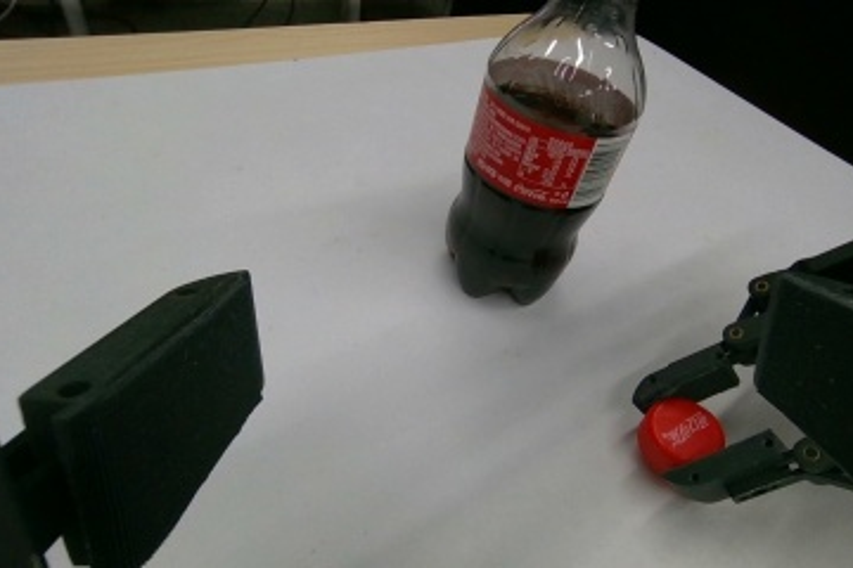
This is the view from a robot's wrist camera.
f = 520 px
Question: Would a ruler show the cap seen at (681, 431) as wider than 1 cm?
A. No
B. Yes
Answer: B

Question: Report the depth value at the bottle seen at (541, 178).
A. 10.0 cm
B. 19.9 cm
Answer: B

